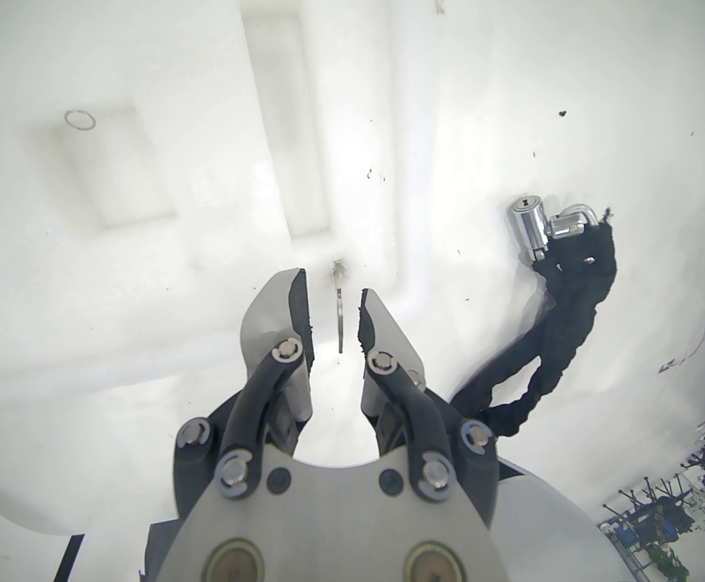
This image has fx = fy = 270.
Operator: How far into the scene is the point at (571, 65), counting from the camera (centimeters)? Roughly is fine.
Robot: 14 cm
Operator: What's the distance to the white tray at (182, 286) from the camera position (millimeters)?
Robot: 130 mm
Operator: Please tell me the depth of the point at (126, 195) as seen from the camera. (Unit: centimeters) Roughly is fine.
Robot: 11 cm
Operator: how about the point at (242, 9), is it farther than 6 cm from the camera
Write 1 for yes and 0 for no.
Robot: 1
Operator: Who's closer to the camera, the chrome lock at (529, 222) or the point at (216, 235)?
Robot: The point at (216, 235)
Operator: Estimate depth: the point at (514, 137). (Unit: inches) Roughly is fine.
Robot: 6 in
